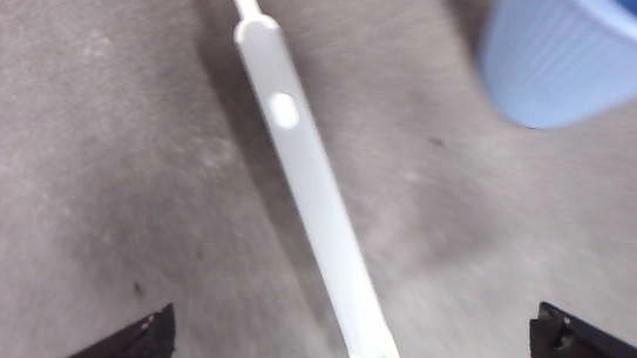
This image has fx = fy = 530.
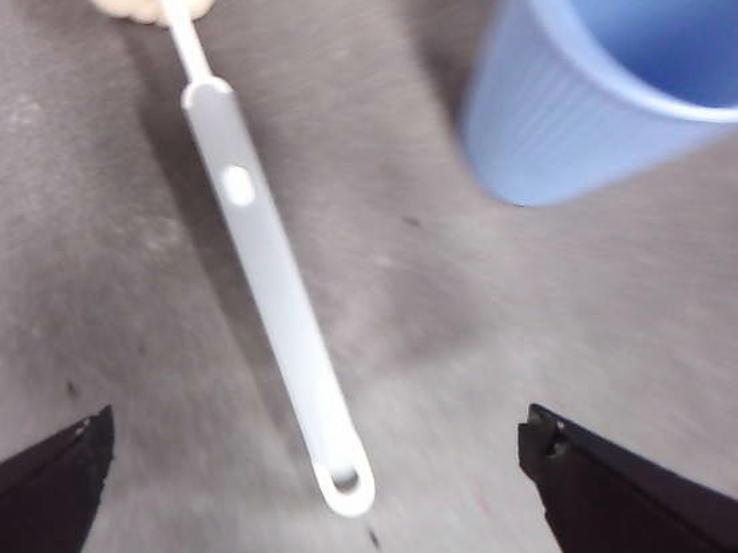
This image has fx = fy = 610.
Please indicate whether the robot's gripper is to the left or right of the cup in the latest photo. left
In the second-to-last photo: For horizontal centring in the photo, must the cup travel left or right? left
